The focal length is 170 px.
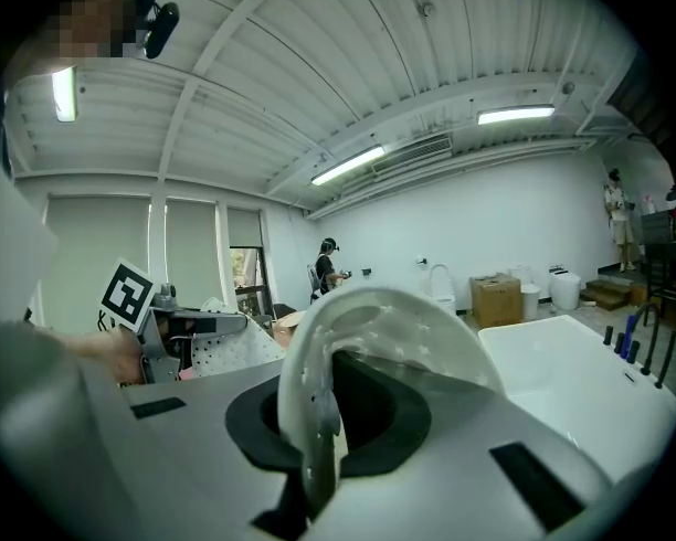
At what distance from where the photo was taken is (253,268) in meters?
3.061

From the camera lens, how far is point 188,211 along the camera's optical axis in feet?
6.593

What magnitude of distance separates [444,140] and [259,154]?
108.67 inches

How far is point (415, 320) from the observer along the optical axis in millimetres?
109

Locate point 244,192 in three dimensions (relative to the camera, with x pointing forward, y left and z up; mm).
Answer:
(2578, 1658, 1396)

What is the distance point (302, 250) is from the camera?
372.2 cm

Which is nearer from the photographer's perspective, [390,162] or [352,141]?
[352,141]

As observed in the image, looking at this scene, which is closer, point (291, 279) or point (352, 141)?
point (352, 141)

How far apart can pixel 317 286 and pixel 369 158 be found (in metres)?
2.066

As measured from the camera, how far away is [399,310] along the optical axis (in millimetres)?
109

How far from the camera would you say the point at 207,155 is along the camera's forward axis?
1.662 metres

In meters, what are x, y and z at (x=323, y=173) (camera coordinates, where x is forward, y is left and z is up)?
(2.356, 0.221, 1.491)

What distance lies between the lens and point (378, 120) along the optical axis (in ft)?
5.173

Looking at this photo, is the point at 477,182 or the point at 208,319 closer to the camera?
the point at 208,319

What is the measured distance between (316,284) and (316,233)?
6.325 ft

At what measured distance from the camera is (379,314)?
109 mm

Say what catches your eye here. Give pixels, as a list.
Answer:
- tub (566, 375)
- mat (367, 320)

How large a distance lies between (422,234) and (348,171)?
71.24 inches
